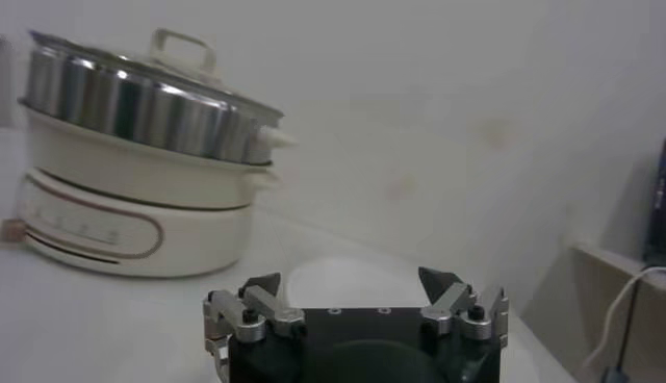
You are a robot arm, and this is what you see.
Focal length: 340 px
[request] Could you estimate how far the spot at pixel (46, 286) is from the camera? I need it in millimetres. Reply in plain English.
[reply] The spot at pixel (46, 286) sits 326 mm from the camera.
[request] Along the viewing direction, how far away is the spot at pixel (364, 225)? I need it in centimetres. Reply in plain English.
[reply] The distance between the lens and the spot at pixel (364, 225) is 79.1 cm.
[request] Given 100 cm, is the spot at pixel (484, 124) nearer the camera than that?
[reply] yes
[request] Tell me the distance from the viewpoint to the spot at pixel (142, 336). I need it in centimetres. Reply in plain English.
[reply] The depth of the spot at pixel (142, 336) is 30.1 cm.
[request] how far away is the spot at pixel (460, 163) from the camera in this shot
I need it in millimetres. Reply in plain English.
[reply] The spot at pixel (460, 163) appears at a camera distance of 749 mm.
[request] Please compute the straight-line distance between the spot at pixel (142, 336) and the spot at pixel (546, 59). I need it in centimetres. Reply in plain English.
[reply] The spot at pixel (142, 336) and the spot at pixel (546, 59) sit about 83.2 cm from each other.
